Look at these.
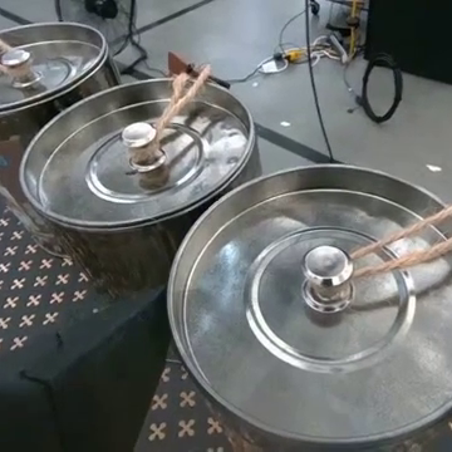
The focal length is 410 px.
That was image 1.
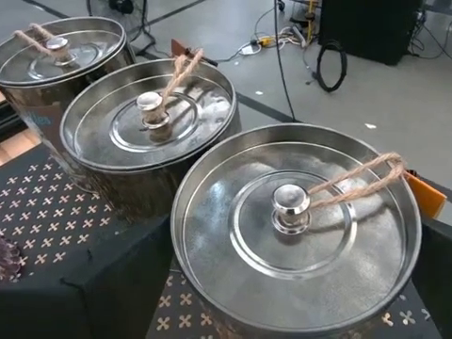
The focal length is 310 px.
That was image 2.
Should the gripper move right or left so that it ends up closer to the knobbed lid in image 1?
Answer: Left
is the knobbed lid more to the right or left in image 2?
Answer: Left
